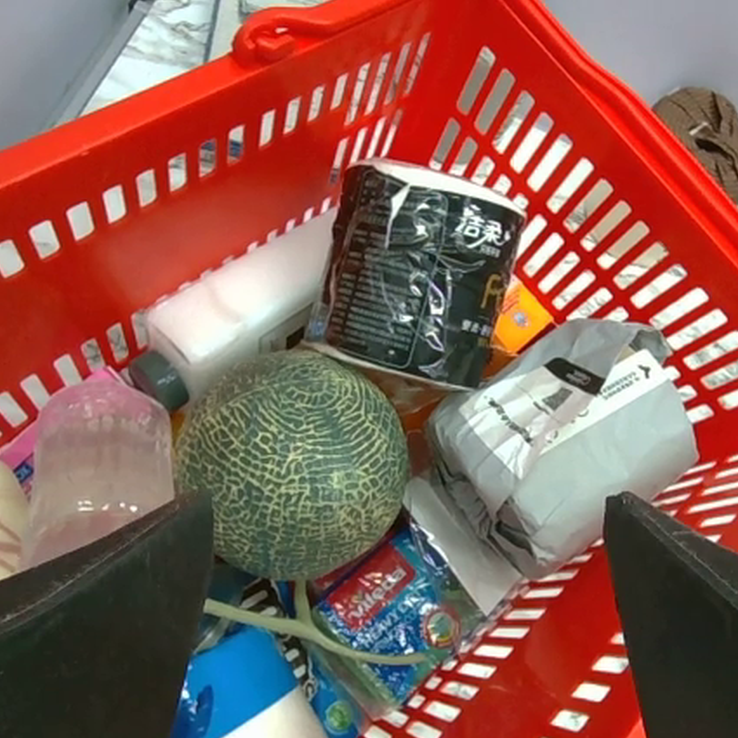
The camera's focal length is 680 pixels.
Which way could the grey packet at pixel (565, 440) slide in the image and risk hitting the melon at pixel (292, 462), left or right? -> left
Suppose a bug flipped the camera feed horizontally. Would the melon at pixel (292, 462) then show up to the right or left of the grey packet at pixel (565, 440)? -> right
